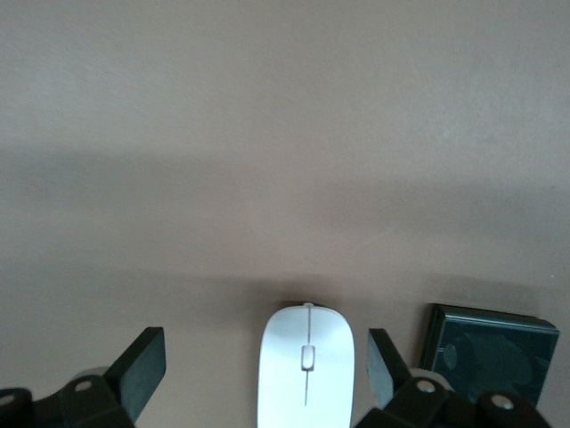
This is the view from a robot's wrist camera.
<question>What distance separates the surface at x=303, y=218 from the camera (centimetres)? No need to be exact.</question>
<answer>20</answer>
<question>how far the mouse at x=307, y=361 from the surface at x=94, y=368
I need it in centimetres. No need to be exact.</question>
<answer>14</answer>
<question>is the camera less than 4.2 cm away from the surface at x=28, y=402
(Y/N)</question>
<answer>N</answer>
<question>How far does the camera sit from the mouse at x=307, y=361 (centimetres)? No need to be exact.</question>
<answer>20</answer>
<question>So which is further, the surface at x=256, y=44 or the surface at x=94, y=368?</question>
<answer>surface at x=94, y=368</answer>
